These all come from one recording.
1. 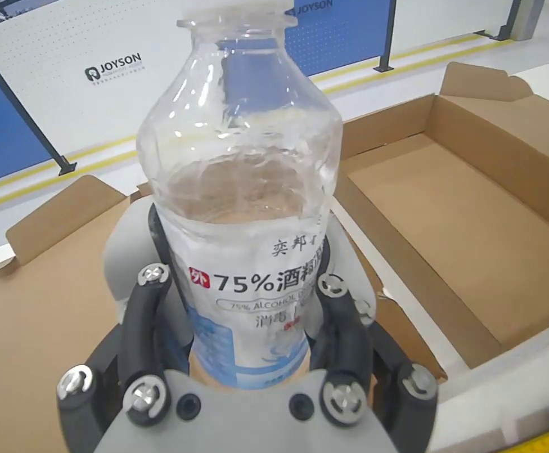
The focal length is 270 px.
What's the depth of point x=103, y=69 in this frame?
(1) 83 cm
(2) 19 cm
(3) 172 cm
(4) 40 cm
3
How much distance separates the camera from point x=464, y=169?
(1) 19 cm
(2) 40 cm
2
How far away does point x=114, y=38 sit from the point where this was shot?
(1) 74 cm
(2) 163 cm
2
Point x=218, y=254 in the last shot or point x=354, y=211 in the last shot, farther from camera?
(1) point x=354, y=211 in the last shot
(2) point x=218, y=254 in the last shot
1
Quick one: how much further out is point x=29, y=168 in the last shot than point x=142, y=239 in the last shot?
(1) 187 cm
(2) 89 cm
1
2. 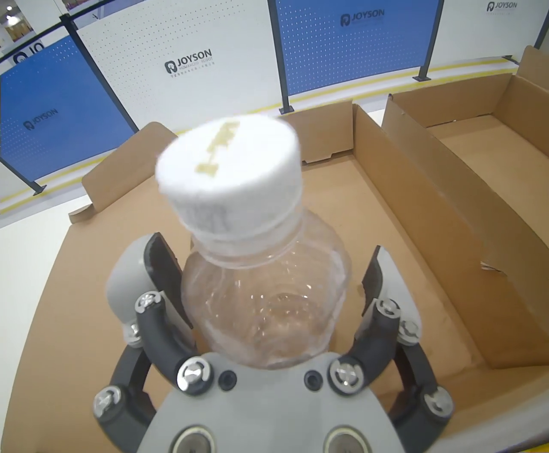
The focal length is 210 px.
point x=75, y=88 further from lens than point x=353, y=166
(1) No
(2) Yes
2
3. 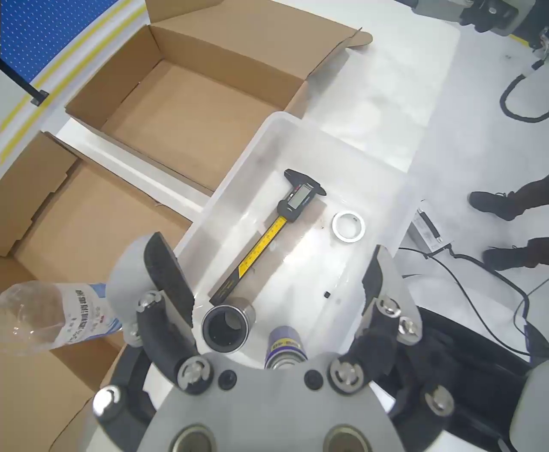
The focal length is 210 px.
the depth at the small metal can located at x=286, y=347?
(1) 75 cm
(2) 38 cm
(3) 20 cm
3
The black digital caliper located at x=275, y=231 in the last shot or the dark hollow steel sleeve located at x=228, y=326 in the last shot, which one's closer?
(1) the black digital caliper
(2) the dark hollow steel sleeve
2
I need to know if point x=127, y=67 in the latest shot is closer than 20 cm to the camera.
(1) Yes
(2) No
2
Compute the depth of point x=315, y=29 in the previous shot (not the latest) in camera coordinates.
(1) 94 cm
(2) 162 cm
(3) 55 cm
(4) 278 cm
2
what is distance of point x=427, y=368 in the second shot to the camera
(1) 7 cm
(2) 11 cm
1
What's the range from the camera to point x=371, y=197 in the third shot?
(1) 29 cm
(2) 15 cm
1
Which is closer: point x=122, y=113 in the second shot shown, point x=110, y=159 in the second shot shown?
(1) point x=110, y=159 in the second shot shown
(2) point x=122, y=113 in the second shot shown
1
